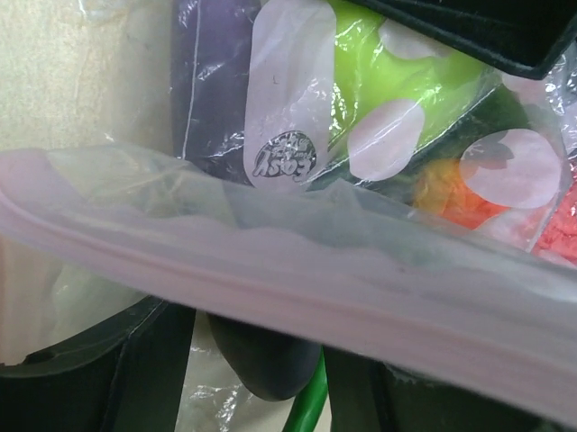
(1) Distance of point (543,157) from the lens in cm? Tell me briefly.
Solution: The estimated depth of point (543,157) from the camera is 12.5 cm.
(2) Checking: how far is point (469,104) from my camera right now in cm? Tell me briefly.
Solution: The distance from the camera to point (469,104) is 12.1 cm.
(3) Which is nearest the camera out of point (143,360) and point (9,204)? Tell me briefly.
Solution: In the depth comparison of point (143,360) and point (9,204), the closer one is point (143,360).
